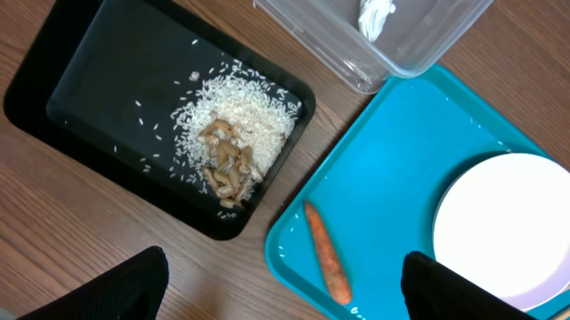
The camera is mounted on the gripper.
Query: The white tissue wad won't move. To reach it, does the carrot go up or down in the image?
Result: up
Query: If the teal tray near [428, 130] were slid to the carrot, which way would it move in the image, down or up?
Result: down
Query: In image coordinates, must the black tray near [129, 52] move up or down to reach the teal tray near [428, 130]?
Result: down
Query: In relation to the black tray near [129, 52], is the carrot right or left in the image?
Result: right
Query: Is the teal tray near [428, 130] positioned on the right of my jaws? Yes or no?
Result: yes
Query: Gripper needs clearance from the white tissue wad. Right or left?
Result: left
